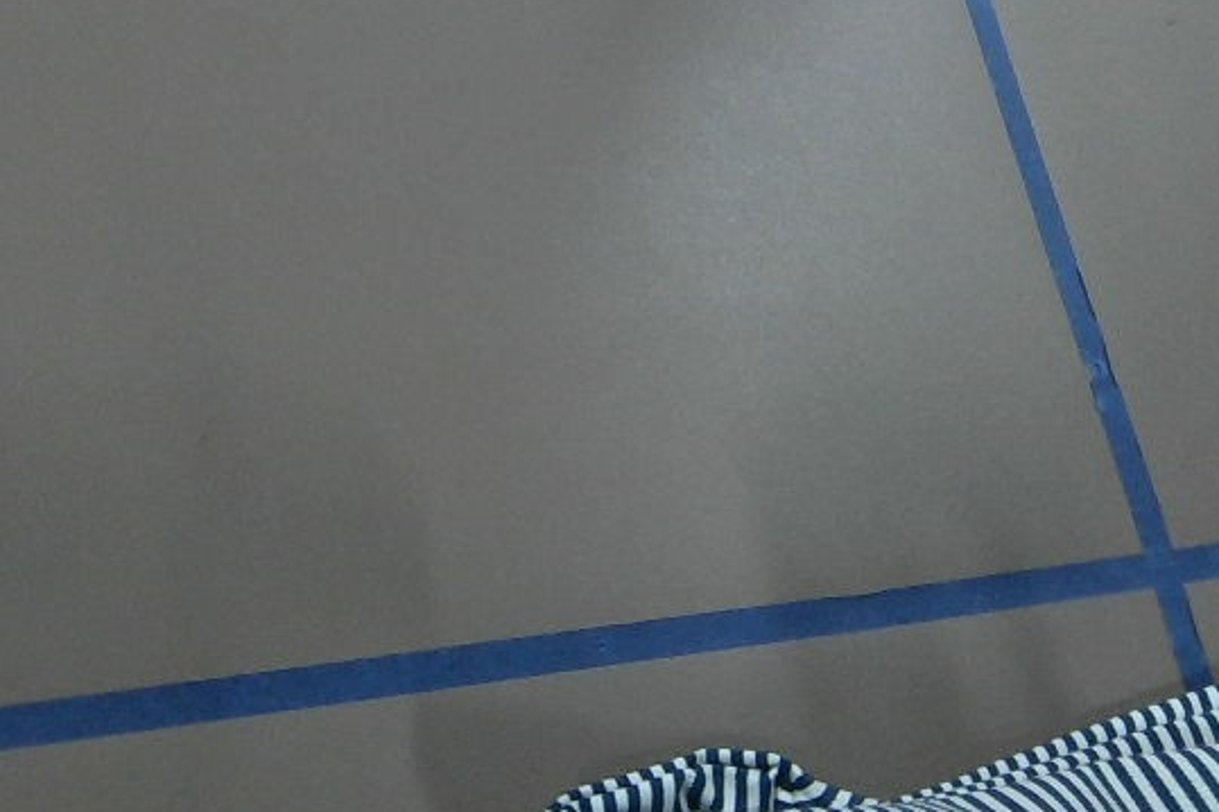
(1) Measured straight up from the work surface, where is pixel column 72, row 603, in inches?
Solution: 0.0
